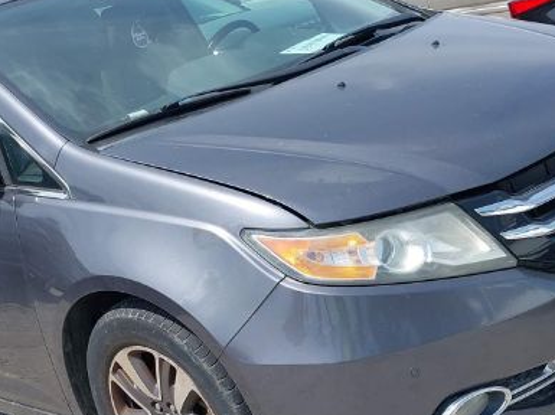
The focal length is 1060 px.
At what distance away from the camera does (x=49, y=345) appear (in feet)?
11.5

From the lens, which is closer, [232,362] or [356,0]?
[232,362]

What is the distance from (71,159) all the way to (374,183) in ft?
3.38

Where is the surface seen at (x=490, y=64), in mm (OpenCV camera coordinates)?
(689, -463, 3566)

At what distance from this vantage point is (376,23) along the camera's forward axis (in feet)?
14.1

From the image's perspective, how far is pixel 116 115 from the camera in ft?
11.6

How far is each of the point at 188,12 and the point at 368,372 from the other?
73.9 inches

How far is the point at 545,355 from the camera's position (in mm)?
2919

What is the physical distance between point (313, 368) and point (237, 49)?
153 centimetres

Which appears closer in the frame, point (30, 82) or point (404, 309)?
point (404, 309)

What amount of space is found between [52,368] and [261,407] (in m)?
0.97

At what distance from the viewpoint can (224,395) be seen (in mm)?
2999

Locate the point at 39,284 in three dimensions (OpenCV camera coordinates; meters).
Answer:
(-0.78, 0.25, 3.43)

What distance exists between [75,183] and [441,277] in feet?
3.94

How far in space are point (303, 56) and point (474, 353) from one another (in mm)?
1491

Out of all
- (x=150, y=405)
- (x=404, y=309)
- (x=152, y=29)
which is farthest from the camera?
(x=152, y=29)

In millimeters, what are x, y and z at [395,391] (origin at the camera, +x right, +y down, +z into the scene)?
(312, 486, 2816)

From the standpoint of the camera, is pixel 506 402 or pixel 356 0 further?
pixel 356 0

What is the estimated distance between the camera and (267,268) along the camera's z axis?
2.85 meters

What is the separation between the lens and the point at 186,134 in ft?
10.8

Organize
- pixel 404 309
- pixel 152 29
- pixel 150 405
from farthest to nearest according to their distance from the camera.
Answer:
pixel 152 29 → pixel 150 405 → pixel 404 309

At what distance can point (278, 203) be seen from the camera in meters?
2.89

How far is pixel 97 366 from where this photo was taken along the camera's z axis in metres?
3.39
